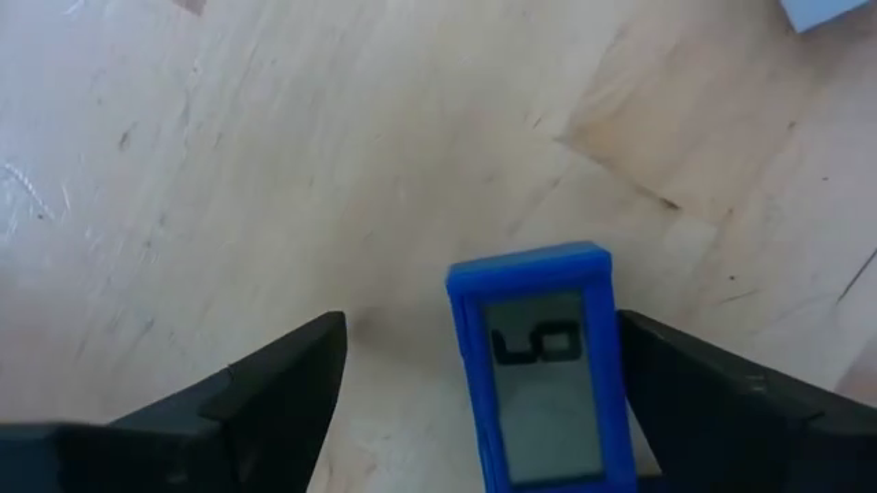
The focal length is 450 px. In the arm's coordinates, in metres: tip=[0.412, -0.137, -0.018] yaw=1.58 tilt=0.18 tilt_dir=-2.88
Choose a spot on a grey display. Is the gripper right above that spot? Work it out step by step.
Grey display: pixel (544, 370)
Going straight down, the gripper lands at: (483, 328)
Error right in the image ≈ 0.012 m
Error up in the image ≈ -0.002 m
Image right, in the arm's axes = (cos(yaw), sin(yaw)) = (cos(1.58), sin(1.58)) = (-0.009, 1.000)
Image up, in the arm's axes = (-sin(yaw), cos(yaw)) = (-1.000, -0.009)
Move = error right * image right + error up * image up = 0.012 * (-0.009, 1.000) + (-0.002) * (-1.000, -0.009) = (0.002, 0.012) m
New position = tip + move = (0.412, -0.137) + (0.002, 0.012) = (0.414, -0.125) m
Distance to move = sqrt(0.002^2 + 0.012^2) = 0.012 m
Lined up (within 0.02 m)? 0.012 < 0.02, so yes
